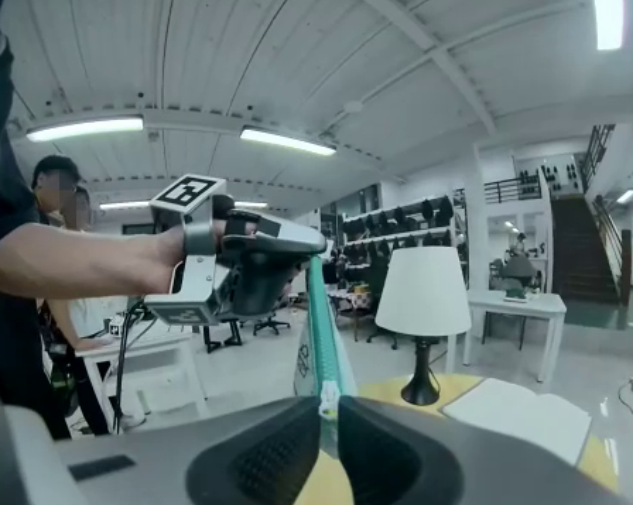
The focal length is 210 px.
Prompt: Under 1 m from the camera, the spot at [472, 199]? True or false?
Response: False

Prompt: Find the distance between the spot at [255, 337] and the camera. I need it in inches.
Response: 127.2

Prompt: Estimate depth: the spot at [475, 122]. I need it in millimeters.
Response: 2371

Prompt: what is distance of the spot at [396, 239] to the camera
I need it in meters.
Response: 2.972

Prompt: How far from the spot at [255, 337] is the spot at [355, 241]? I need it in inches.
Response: 92.0

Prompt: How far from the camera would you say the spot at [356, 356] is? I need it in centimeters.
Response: 225.3

